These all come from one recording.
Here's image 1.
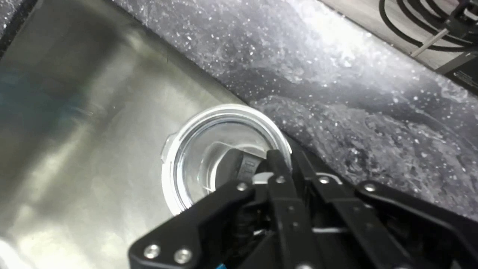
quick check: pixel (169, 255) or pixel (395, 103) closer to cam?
Pixel (169, 255) is closer.
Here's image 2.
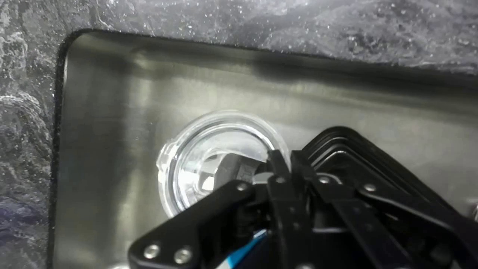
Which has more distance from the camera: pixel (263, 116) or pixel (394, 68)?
That would be pixel (263, 116).
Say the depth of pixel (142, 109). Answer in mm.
Around 433 mm.
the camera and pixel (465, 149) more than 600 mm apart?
no
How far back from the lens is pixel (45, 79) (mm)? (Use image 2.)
Maybe 314 mm.
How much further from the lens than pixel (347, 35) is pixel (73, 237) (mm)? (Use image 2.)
Pixel (73, 237) is 177 mm farther back.
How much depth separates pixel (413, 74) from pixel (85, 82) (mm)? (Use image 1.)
Looks like 207 mm.
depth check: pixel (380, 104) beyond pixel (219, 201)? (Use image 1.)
yes
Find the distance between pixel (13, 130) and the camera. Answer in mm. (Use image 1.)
Roughly 338 mm from the viewpoint.
